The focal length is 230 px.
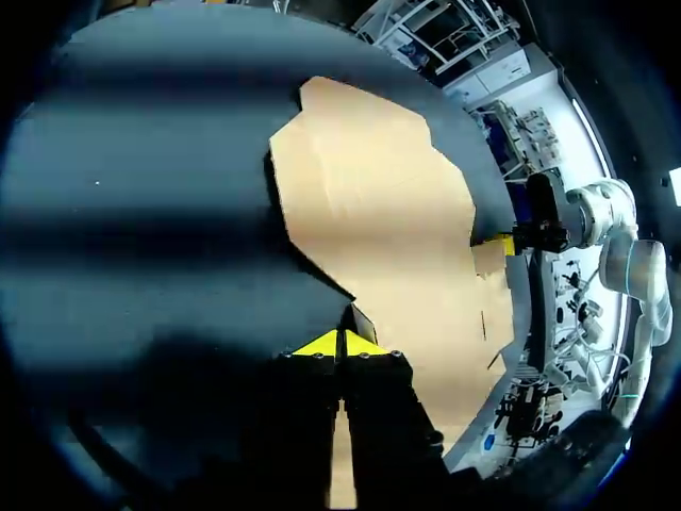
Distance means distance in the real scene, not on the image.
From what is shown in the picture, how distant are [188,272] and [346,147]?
0.14m

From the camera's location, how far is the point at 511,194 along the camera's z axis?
321.7cm

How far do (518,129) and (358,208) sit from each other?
4.84 meters

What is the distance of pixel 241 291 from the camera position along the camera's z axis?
0.10 m

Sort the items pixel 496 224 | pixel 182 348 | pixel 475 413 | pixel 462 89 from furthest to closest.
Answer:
pixel 462 89 → pixel 496 224 → pixel 475 413 → pixel 182 348

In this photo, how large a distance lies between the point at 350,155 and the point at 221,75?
124 millimetres

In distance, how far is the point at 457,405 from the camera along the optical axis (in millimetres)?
179

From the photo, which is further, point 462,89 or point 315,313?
point 462,89

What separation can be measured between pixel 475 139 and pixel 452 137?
204 millimetres

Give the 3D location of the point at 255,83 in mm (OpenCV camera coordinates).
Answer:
(-66, -127, 128)

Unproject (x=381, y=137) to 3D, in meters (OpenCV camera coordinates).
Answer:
(0.036, -0.104, 0.189)

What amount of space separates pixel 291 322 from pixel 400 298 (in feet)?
0.27

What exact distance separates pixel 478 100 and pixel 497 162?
1.25 meters

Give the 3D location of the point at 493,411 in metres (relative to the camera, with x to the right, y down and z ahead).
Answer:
(0.265, 0.284, 0.248)

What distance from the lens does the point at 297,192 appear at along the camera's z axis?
0.412ft

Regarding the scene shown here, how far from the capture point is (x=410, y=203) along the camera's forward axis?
18.9 centimetres

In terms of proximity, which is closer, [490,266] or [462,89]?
[490,266]

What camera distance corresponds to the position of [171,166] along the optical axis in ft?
0.29

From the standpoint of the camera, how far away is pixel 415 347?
157 millimetres

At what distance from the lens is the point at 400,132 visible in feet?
0.70

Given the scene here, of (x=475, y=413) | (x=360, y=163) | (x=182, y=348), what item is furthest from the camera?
(x=475, y=413)

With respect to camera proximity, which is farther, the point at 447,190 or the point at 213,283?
the point at 447,190

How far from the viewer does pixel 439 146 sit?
0.28 metres
